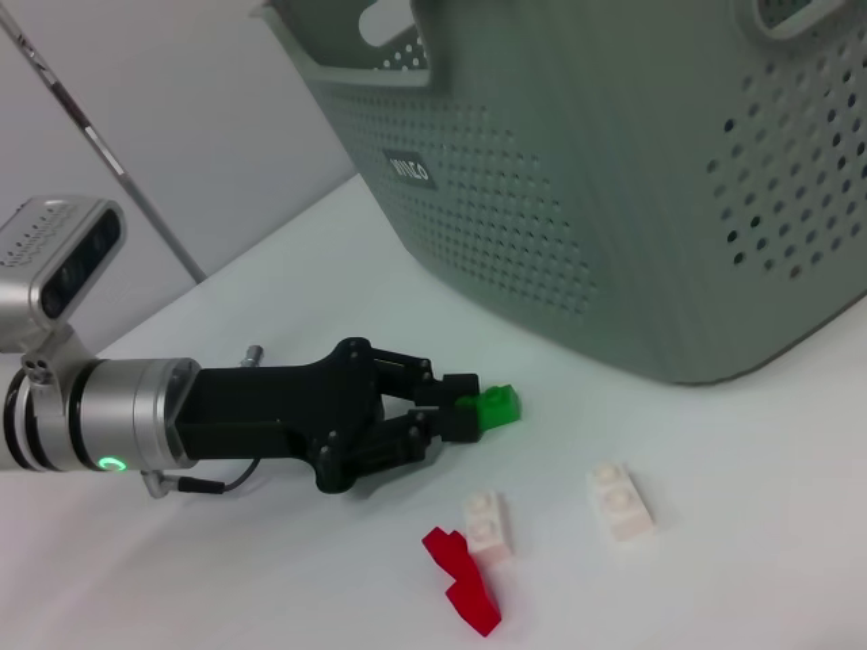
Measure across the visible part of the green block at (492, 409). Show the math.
True size ≈ 1.9 cm
Edge pixels: (485, 391), (500, 427)
Size in pixels = √((500 − 485)² + (427 − 391)²) = 39 px
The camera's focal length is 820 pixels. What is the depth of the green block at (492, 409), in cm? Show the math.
Depth = focal length × true size ÷ size in pixels = 820 × 1.9 ÷ 39 = 39.9 cm
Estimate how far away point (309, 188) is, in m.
0.832
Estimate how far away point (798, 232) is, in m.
0.317
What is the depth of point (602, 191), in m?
0.296
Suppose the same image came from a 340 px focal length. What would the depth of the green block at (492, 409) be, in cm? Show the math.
Depth = focal length × true size ÷ size in pixels = 340 × 1.9 ÷ 39 = 16.6 cm
